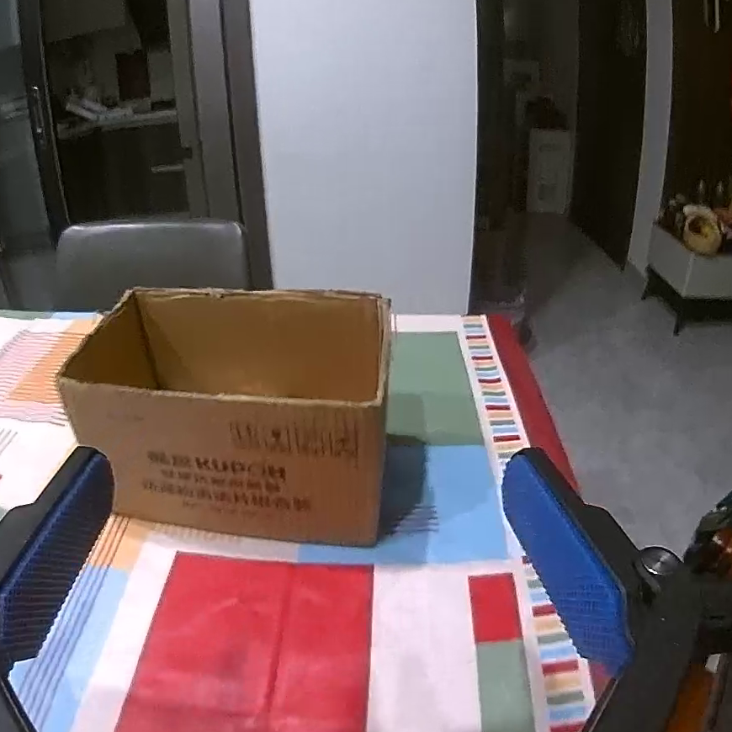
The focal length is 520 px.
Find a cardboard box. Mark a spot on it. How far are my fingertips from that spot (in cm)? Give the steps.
Where the fingertips would meet: pixel (312, 444), depth ≈ 12.9 cm
Cardboard box: pixel (232, 411), depth ≈ 31.8 cm
Ahead = object depth − fingertip depth = 31.8 − 12.9 = 18.9 cm
Right of the fingertips ≈ -4.8 cm
Down from the fingertips ≈ 3.2 cm
Straight-line distance = √(ahead² + right² + down²) = √(18.9² + (-4.8)² + 3.2²) = 19.8 cm
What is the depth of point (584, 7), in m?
2.564
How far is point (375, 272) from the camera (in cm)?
152.5
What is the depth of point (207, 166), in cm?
166.5
